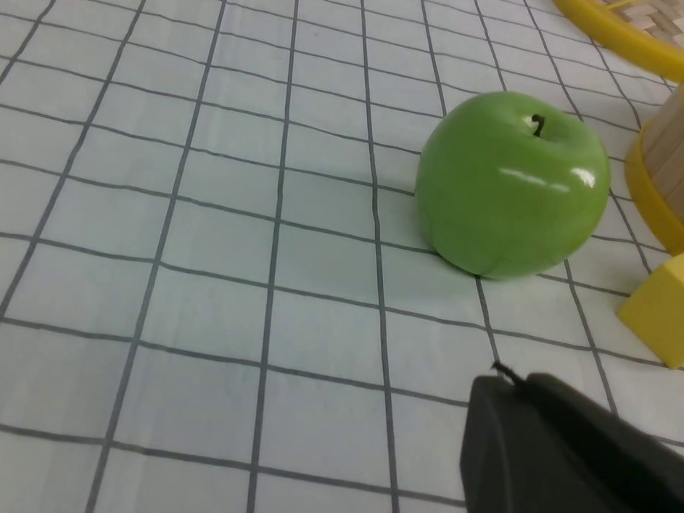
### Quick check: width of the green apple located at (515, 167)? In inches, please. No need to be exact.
Maybe 3 in.

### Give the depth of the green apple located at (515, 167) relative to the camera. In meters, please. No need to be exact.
The camera is 0.26 m from the green apple located at (515, 167).

